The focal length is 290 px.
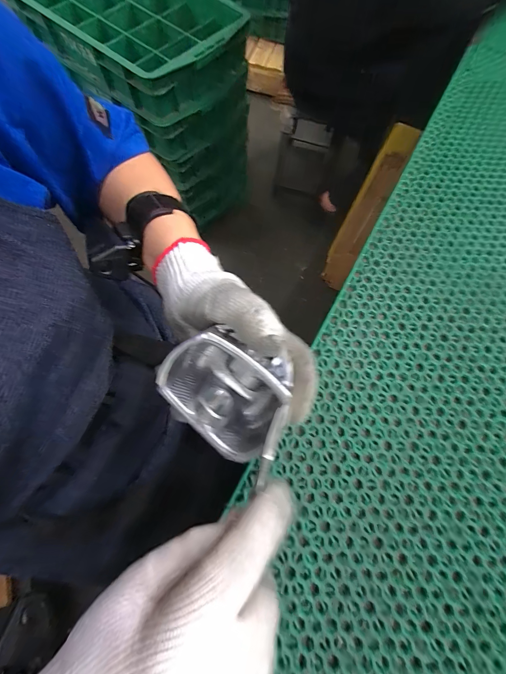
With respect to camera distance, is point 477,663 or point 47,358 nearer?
point 47,358

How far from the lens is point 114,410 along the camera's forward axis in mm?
314

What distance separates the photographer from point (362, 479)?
25.8cm

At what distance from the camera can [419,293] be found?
303 mm

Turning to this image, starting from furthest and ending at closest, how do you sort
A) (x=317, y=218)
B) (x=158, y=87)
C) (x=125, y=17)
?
1. (x=317, y=218)
2. (x=125, y=17)
3. (x=158, y=87)

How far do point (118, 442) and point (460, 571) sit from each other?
1.079 feet

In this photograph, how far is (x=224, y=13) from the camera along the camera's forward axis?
585 mm

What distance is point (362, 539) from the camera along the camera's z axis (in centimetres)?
24.8

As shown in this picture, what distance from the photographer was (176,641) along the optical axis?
4.63 inches

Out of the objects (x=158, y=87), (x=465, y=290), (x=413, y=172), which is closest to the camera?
(x=465, y=290)

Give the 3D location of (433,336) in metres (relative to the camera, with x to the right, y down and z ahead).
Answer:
(0.185, -0.002, 0.292)

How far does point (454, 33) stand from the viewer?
51.0 cm

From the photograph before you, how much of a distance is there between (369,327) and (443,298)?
0.296ft

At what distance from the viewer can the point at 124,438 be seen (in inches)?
12.88

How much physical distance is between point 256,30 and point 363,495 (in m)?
1.673

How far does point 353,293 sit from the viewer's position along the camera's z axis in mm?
301

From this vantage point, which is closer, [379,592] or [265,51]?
[379,592]

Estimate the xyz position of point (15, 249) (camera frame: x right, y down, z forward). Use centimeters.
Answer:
(-14.5, -5.5, 17.3)

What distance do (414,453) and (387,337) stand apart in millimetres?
108

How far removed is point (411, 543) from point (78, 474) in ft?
1.015

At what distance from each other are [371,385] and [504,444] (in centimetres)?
12.5

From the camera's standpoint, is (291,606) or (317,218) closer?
(291,606)

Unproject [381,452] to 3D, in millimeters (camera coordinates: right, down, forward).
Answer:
(116, 101, 264)
